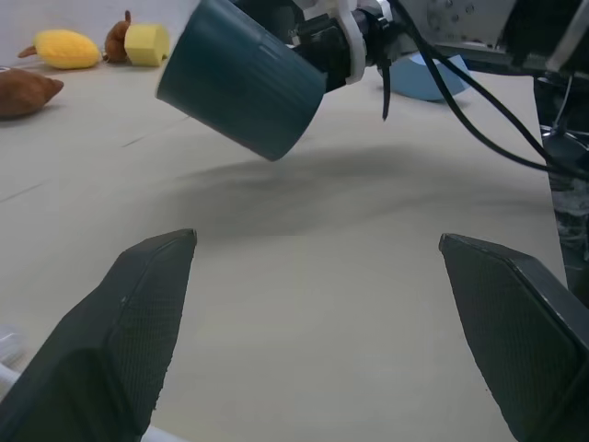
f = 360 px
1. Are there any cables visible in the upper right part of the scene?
Yes, dark cables hang down on the right side.
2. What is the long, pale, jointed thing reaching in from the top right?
It looks like another robot arm.
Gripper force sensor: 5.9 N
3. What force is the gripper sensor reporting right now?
The gripper force sensor reads 5.9 N.
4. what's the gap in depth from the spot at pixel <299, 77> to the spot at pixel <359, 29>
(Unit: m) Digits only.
0.043
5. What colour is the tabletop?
Pale beige or off-white
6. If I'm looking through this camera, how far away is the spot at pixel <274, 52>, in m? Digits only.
0.229
